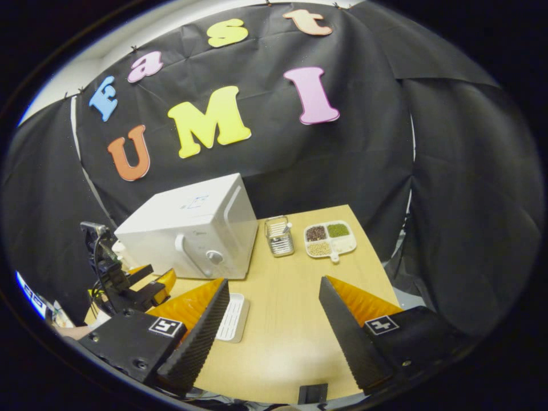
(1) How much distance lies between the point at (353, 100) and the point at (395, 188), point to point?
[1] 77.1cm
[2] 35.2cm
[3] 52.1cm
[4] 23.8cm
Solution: [3]
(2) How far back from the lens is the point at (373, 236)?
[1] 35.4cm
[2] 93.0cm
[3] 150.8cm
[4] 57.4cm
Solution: [2]
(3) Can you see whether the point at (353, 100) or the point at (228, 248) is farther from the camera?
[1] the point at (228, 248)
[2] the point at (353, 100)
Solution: [2]
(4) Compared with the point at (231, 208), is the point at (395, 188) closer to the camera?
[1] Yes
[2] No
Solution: [2]
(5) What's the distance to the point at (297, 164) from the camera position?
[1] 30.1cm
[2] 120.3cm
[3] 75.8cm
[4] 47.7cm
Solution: [3]
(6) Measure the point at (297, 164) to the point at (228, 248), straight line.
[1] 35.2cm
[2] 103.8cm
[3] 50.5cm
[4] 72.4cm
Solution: [3]
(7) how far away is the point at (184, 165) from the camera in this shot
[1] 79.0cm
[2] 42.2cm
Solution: [1]
